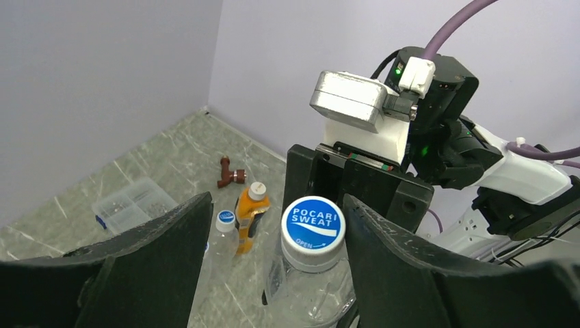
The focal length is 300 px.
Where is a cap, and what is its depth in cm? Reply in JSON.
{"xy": [312, 216], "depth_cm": 13.4}
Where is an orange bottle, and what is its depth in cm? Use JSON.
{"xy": [252, 204], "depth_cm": 55.1}
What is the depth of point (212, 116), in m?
0.99
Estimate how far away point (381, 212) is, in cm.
21.7
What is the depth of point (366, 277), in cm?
10.1
